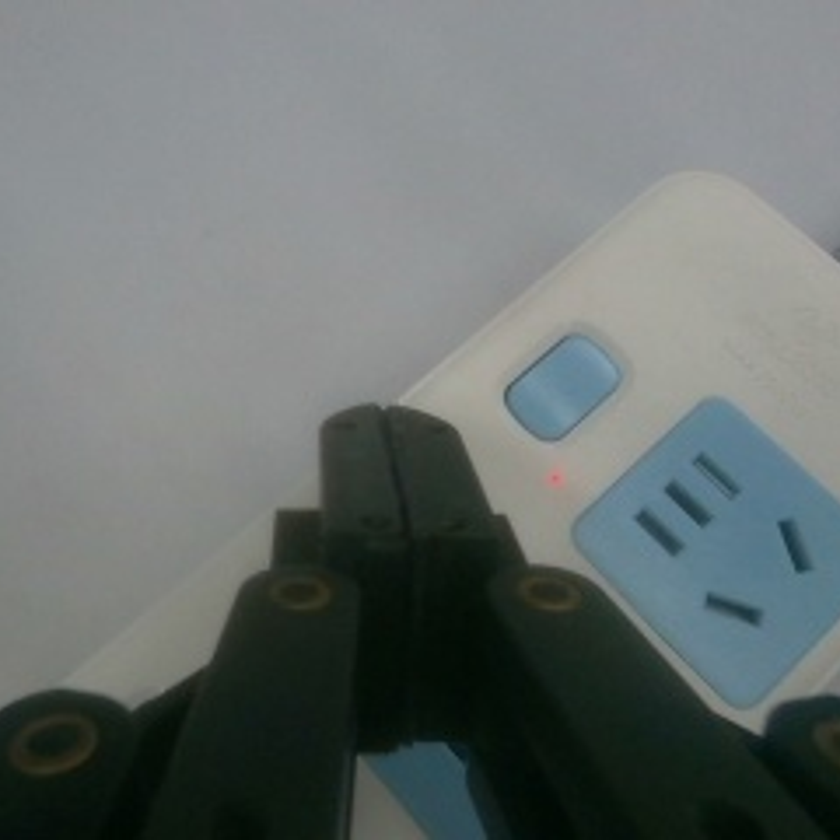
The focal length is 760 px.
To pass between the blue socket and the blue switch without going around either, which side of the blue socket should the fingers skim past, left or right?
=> Left
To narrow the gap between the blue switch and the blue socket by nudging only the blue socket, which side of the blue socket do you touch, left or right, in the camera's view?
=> Right
